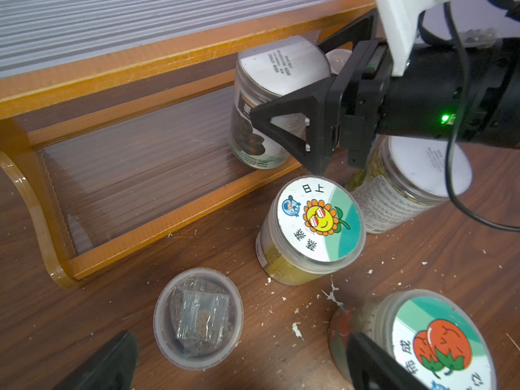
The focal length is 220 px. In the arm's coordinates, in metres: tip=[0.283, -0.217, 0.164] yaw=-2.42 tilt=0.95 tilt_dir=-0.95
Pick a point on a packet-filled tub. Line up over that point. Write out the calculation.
Packet-filled tub: at (197, 314)
Where the gripper would land: (223, 333)
Offset right in the picture ≈ -0.020 m
Offset up in the picture ≈ 0.012 m
Picture right, in the arm's axes = (cos(yaw), sin(yaw)) = (cos(-2.42), sin(-2.42)) = (-0.751, -0.661)
Picture up, in the arm's axes = (-sin(yaw), cos(yaw)) = (0.661, -0.751)
Move = offset right · picture right + offset up · picture up = -0.020 · (-0.751, -0.661) + 0.012 · (0.661, -0.751) = (0.023, 0.004) m
Goal = tip + move = (0.283, -0.217) + (0.023, 0.004) = (0.306, -0.213) m
Length of the move = √(0.023² + 0.004²) = 0.023 m
Lined up before moving (within 0.02 m)? 0.023 ≥ 0.02, so no
